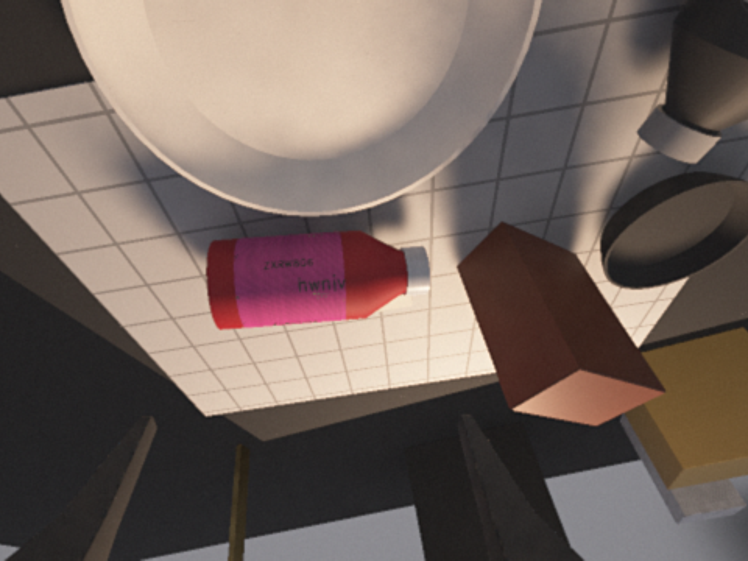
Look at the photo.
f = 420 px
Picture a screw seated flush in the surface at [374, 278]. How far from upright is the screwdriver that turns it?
~49 degrees.
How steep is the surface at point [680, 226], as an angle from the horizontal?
~0 degrees.
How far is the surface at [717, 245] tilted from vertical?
~19 degrees.
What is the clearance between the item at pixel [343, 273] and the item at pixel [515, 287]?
~3.5 cm.
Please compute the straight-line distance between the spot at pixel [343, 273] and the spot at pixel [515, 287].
~10.2 cm.
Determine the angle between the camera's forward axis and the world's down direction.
~49 degrees.
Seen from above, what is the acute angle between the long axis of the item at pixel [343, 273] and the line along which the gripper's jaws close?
~1 degree.
